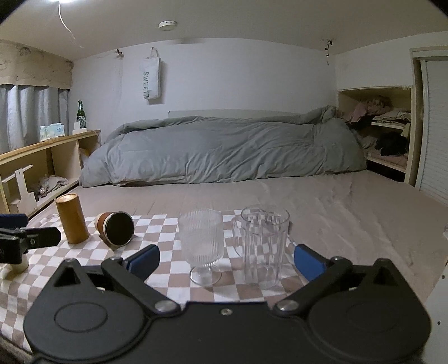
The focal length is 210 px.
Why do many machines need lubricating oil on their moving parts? Oil reduces friction and wear between parts that rub together.
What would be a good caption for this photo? A black two-fingered gripper faces clear glassware and brown cups on a checkered cloth in a bedroom.
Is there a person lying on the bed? No, nobody is lying on the bed.
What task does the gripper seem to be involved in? Handling cups and glassware
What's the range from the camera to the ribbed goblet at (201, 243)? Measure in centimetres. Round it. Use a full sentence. Measured from the camera, the ribbed goblet at (201, 243) is 31 cm away.
